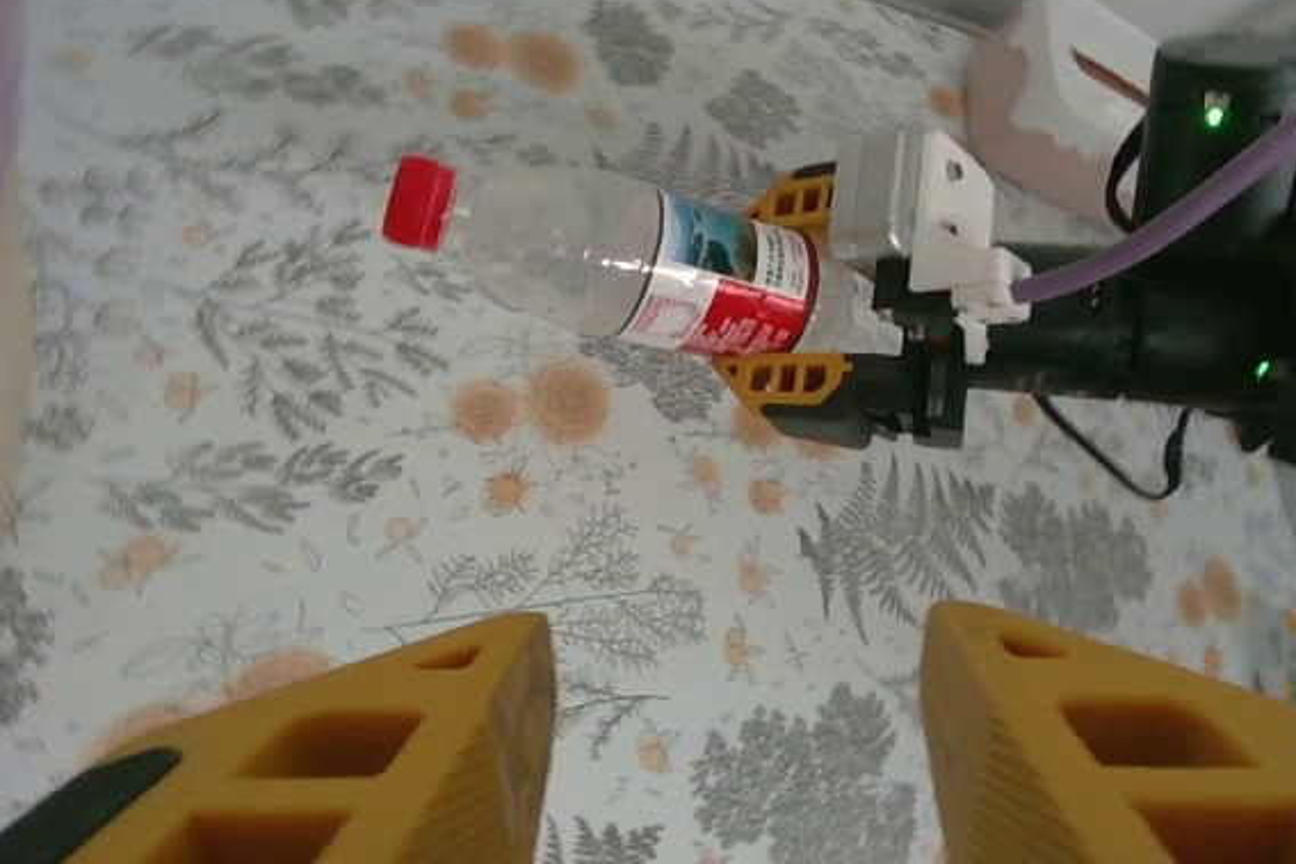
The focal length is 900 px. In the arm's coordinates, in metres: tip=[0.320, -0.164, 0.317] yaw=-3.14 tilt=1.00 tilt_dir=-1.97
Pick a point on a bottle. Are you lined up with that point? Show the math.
Bottle: at (605, 261)
Spot straight below the gripper: (316, 715)
Error right in the image: about 0.049 m
Error up in the image: about 0.139 m
Image right, in the arm's axes = (cos(yaw), sin(yaw)) = (cos(-3.14), sin(-3.14)) = (-1.000, -0.002)
Image up, in the arm's axes = (-sin(yaw), cos(yaw)) = (0.002, -1.000)
Move = error right * image right + error up * image up = 0.049 * (-1.000, -0.002) + 0.139 * (0.002, -1.000) = (-0.049, -0.139) m
Target = tip + move = (0.320, -0.164) + (-0.049, -0.139) = (0.271, -0.303) m
Distance to move = sqrt((-0.049)^2 + (-0.139)^2) = 0.147 m
Lined up (within 0.02 m)? 0.147 >= 0.02, so no
